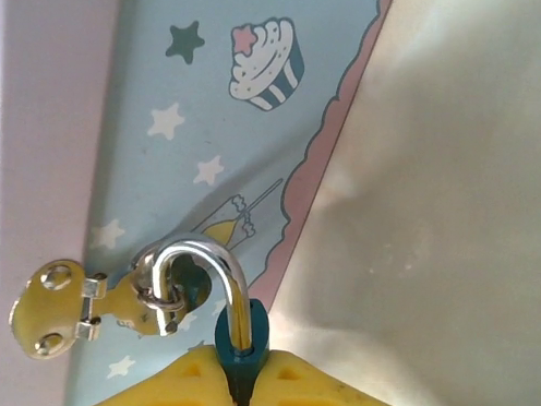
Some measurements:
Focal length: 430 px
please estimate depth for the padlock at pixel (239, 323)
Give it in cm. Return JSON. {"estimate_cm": 8.1}
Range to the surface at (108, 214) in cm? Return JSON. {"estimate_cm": 7.2}
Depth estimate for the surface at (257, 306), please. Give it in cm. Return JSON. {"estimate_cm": 9.1}
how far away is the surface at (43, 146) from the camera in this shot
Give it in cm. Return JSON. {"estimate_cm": 5.9}
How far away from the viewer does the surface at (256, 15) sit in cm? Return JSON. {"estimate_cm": 7.1}
